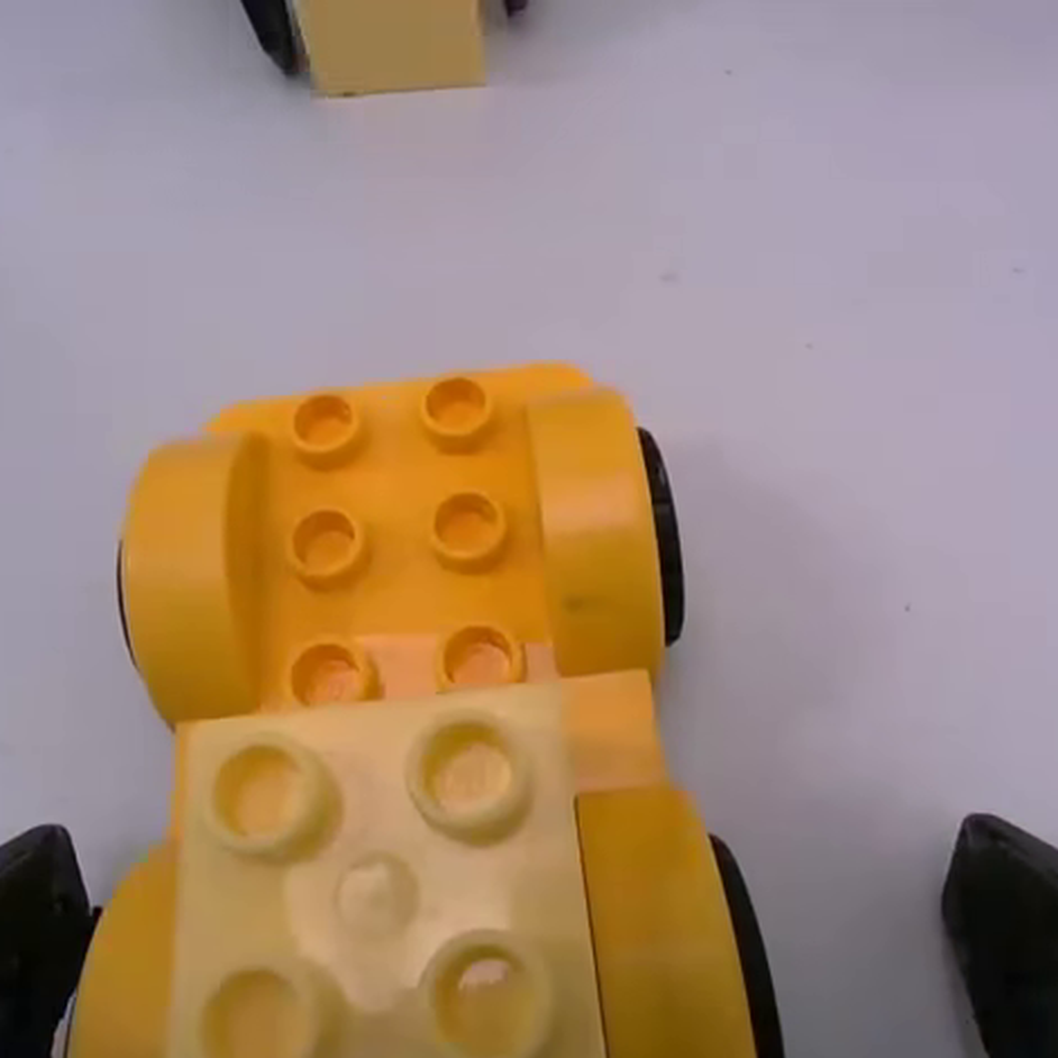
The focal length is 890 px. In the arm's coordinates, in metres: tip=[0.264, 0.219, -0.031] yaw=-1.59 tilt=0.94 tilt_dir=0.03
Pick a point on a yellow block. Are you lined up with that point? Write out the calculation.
Yellow block: pixel (666, 944)
Where the gripper would land, going straight down: (516, 872)
Error right in the image ≈ 0.014 m
Error up in the image ≈ -0.009 m
Image right, in the arm's axes = (cos(yaw), sin(yaw)) = (cos(-1.59), sin(-1.59)) = (-0.019, -1.000)
Image up, in the arm's axes = (-sin(yaw), cos(yaw)) = (1.000, -0.019)
Move = error right × image right + error up × image up = 0.014 × (-0.019, -1.000) + (-0.009) × (1.000, -0.019) = (-0.009, -0.014) m
Goal = tip + move = (0.264, 0.219) + (-0.009, -0.014) = (0.255, 0.205) m
Distance to move = √((-0.009)² + (-0.014)²) = 0.017 m
Lined up (within 0.02 m)? 0.017 < 0.02, so yes
